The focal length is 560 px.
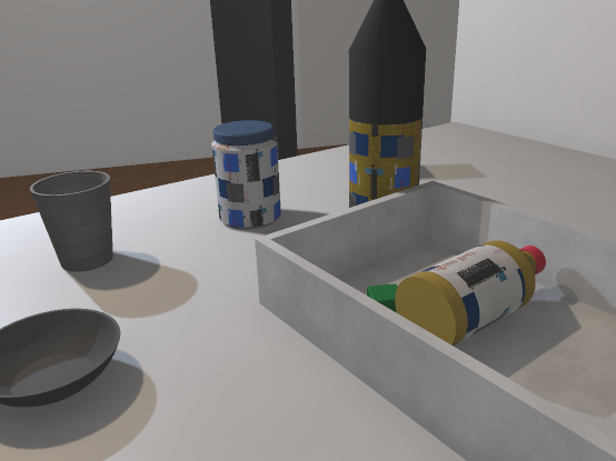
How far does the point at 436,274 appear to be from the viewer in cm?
47.8

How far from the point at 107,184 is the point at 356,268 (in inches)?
12.02

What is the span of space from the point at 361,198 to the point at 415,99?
0.434ft

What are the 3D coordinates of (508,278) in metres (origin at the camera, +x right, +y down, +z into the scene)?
(0.179, 0.043, 0.498)

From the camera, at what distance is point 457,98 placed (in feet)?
4.11

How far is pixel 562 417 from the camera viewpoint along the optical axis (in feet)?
1.04

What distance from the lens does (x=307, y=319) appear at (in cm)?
51.1

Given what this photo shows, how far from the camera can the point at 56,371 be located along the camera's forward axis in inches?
19.01

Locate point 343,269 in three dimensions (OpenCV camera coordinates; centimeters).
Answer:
(3.9, 4.4, 62.7)

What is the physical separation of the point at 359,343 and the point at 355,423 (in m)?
0.06

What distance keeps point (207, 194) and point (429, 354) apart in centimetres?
57.6

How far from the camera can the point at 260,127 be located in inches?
28.94

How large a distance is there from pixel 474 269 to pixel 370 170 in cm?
21.1

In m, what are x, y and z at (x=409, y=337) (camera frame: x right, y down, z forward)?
(0.073, 0.076, 0.399)

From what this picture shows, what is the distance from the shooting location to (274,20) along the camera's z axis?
1826 mm

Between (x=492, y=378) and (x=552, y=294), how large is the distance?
263 millimetres

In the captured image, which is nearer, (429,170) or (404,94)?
(404,94)

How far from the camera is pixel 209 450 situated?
40.1 cm

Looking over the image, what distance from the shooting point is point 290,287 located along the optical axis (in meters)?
0.52
